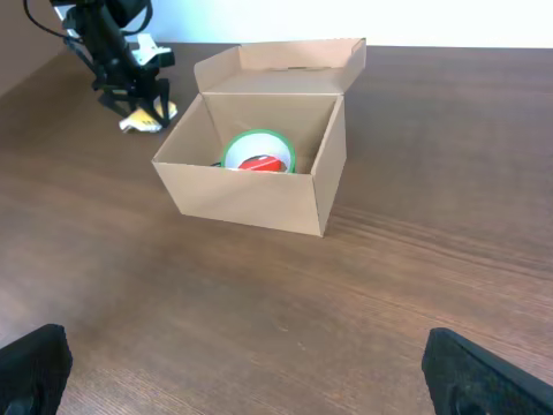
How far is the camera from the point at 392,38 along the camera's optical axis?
0.67 m

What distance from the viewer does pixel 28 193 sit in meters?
0.59

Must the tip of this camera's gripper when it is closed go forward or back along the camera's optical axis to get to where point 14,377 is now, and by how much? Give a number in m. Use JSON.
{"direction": "back", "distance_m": 0.025}

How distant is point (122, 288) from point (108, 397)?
0.12 metres

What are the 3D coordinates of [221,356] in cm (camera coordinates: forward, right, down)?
(36.2, -5.4, 14.6)

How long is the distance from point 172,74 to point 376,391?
0.69 m

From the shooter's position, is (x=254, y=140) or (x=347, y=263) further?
(x=254, y=140)

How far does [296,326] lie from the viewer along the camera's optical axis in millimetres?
370

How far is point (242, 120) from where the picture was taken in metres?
0.51

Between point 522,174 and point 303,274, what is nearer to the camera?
point 303,274

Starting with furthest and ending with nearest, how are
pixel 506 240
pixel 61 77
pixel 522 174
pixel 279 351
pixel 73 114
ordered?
pixel 61 77, pixel 73 114, pixel 522 174, pixel 506 240, pixel 279 351

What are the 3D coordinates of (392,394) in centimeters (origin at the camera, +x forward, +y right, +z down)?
(31.8, 9.6, 15.6)

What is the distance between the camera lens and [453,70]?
594 mm

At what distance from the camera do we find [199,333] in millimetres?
381

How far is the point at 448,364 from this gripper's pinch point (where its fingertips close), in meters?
0.05

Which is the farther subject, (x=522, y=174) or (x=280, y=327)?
(x=522, y=174)

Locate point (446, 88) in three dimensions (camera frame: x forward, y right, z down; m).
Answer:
(0.569, 0.250, -0.176)

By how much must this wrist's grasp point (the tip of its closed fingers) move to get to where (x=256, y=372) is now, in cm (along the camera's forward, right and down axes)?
(25.2, -1.2, 11.9)

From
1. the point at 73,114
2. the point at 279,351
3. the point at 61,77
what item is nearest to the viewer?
the point at 279,351

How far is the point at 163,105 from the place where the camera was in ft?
2.00

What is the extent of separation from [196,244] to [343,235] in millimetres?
178

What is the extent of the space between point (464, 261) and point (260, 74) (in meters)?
0.36

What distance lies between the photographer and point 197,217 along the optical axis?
489 mm

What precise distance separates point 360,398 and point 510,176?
0.30 meters

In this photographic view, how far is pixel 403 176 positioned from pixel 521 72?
0.882ft

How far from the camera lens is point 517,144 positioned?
47.4 cm

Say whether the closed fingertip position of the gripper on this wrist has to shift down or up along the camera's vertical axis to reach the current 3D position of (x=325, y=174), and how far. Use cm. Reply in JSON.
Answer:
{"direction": "up", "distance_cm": 7.0}
